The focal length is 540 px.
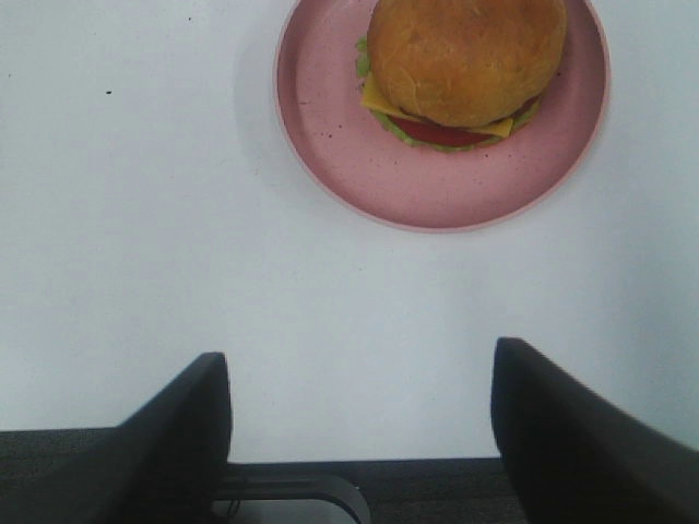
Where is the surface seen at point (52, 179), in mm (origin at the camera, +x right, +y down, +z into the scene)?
(-212, -45, 394)

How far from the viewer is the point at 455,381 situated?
34.3cm

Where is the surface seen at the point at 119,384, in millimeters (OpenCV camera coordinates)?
(-153, 94, 365)

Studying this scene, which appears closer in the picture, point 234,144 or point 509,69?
point 509,69

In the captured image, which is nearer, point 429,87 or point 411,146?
point 429,87

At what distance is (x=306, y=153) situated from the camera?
1.179 feet

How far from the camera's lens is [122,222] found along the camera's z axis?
1.258ft

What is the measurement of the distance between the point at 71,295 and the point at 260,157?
160 mm

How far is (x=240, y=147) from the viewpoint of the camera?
15.09 inches

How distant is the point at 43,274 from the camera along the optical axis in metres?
0.383

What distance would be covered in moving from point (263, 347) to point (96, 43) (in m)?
0.257

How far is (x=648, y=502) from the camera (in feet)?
0.205

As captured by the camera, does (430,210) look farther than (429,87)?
Yes

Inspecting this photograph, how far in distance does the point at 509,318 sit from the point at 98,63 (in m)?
0.341

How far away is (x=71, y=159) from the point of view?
395 millimetres

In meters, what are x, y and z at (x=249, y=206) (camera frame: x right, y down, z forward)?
(-0.069, -0.025, 0.376)

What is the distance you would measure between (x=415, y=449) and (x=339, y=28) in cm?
28.3

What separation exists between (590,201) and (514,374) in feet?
0.933

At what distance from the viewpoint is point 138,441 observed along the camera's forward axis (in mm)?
81

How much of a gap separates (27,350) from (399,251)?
0.855 ft

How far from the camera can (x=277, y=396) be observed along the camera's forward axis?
1.158 feet
